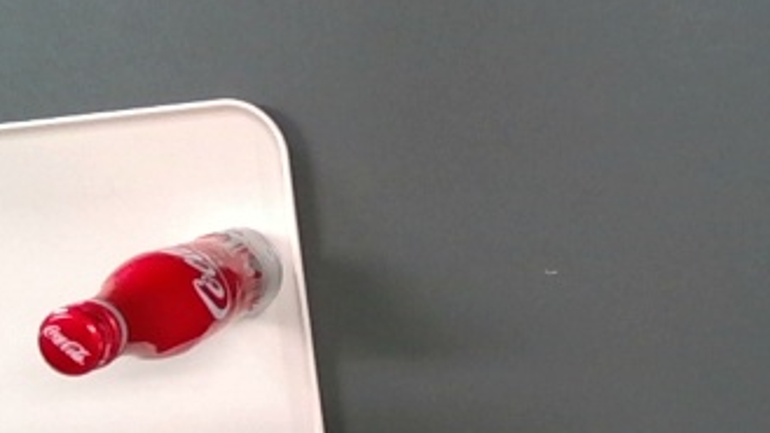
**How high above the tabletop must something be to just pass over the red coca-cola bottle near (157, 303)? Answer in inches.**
around 6.7 inches

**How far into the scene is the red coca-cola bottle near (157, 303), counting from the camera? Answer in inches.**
around 16.3 inches

